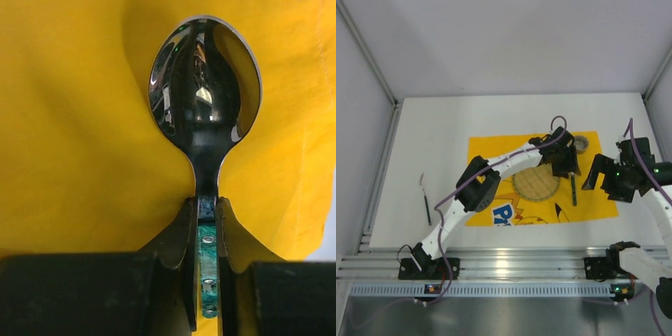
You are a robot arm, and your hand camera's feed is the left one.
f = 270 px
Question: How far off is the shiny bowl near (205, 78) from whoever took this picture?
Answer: 103 mm.

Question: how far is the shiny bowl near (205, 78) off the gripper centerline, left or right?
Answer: 1 mm to the left.

